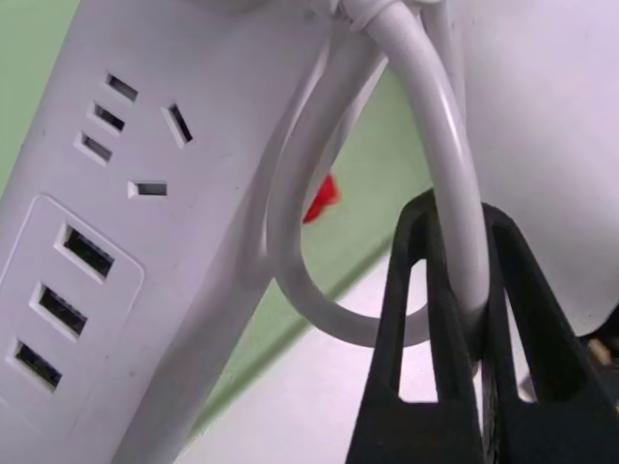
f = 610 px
- depth of the point at <107, 67>
In centimeters, please. Number only.
= 15.2
- The point at <468, 219> and the point at <99, 264>: which of them is farther from the lens?
= point at <99, 264>
- How much distance separates the camera from the point at <86, 119> (centimeters)? Number only.
= 15.6
- Of the point at <506, 142> and the point at <190, 267>, is the latter farther from the camera? Yes or no?
= No
- What's the distance to the point at <66, 271> from the camera position (centimeters)? Number only.
= 15.9
